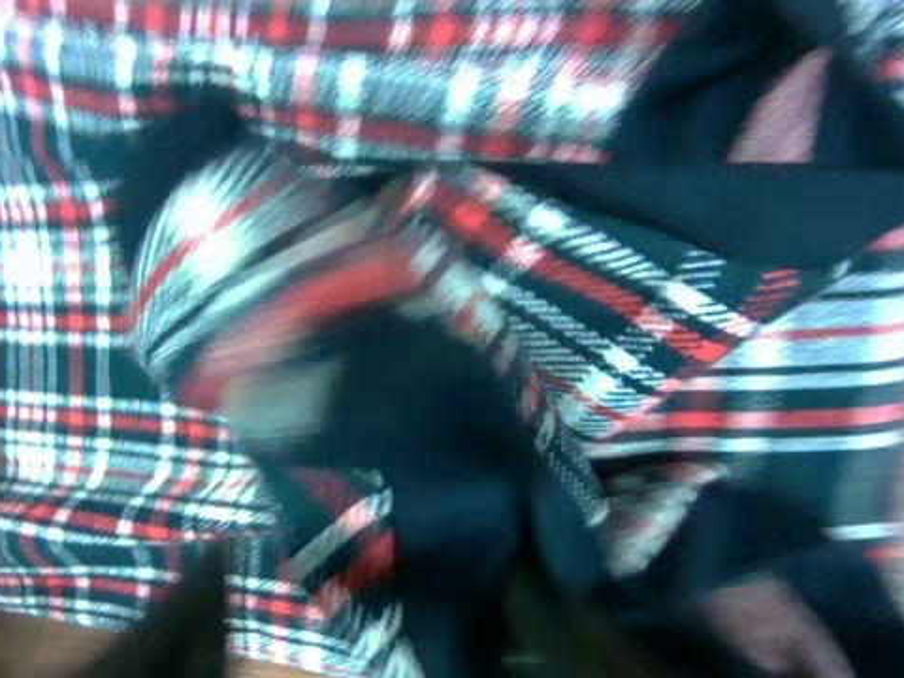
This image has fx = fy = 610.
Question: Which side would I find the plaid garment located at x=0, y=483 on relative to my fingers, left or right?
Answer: Left

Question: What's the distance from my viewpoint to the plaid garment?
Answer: 24.1 cm

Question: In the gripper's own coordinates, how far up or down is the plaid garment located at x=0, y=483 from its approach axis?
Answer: Down by 8.2 cm

